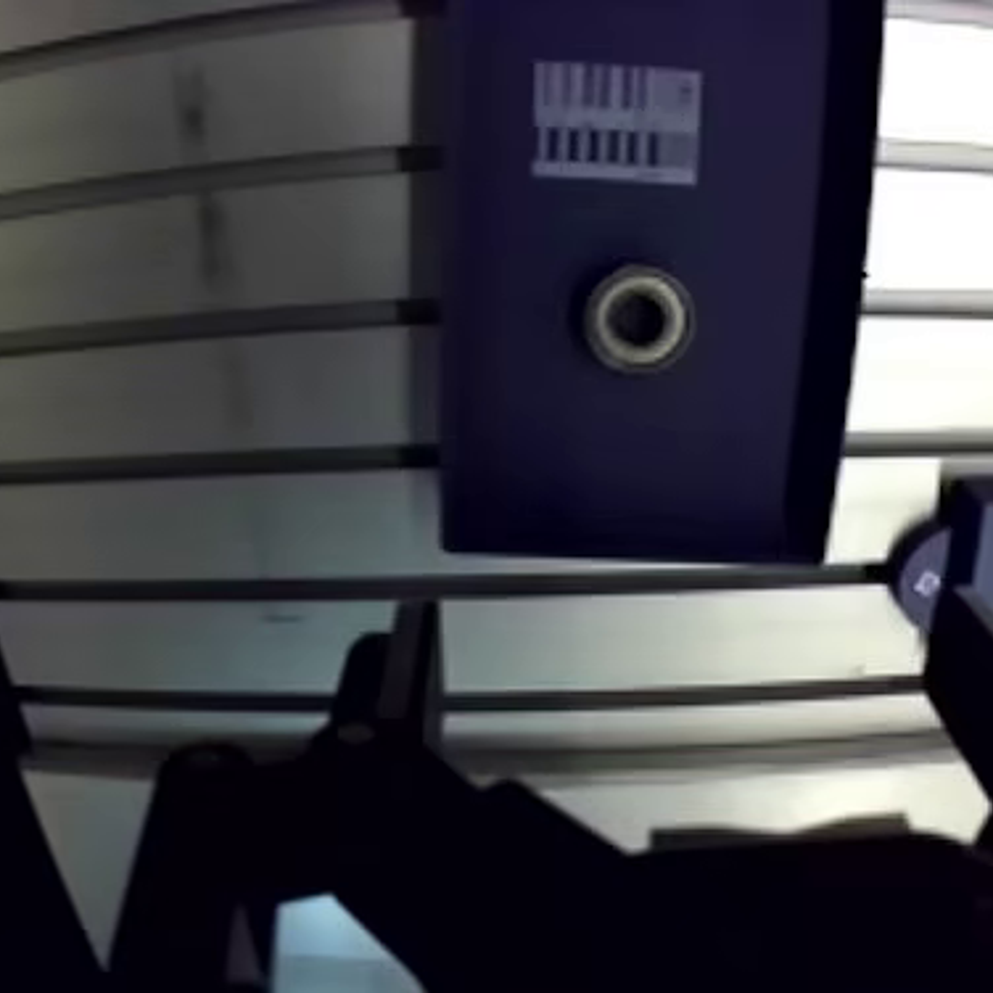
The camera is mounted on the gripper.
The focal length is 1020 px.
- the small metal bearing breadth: 34 millimetres.
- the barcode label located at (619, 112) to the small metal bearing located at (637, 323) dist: 67 millimetres.
